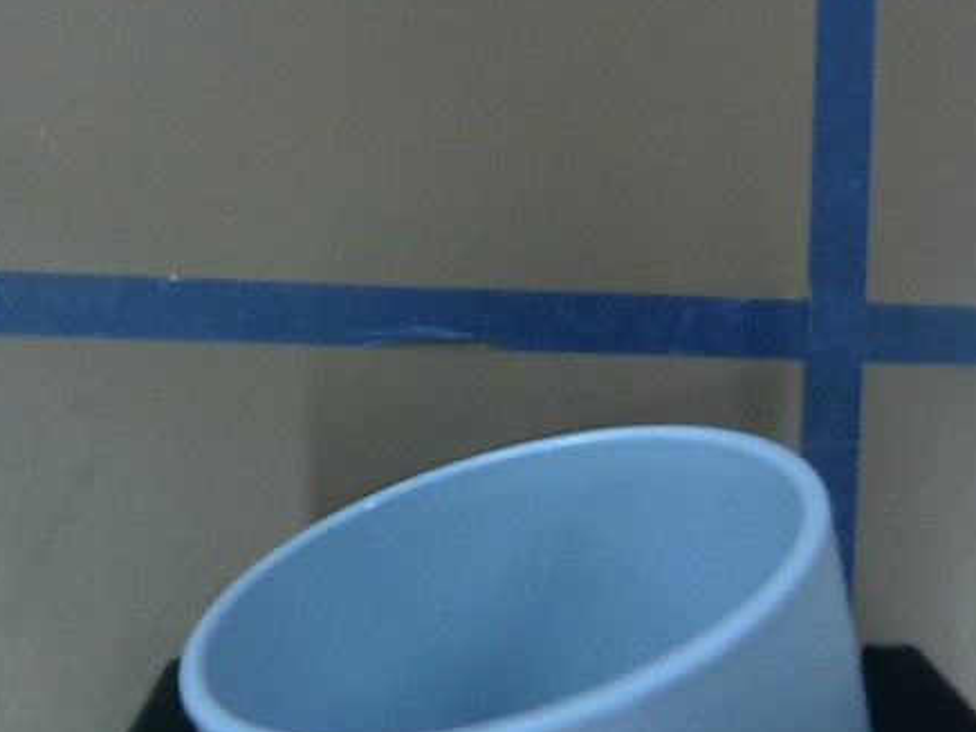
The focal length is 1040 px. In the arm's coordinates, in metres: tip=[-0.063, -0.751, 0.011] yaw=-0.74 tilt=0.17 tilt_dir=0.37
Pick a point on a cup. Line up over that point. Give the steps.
Cup: at (571, 634)
Spot straight below the gripper: (534, 672)
Gap right in the image ≈ 0.005 m
Gap up in the image ≈ 0.008 m
Image right, in the arm's axes = (cos(yaw), sin(yaw)) = (cos(-0.74), sin(-0.74)) = (0.738, -0.674)
Image up, in the arm's axes = (-sin(yaw), cos(yaw)) = (0.674, 0.738)
Move = gap right × image right + gap up × image up = 0.005 × (0.738, -0.674) + 0.008 × (0.674, 0.738) = (0.009, 0.003) m
Goal = tip + move = (-0.063, -0.751) + (0.009, 0.003) = (-0.054, -0.748) m
Distance to move = √(0.009² + 0.003²) = 0.009 m
Lined up to begin with (within 0.02 m)? 0.009 < 0.02, so yes
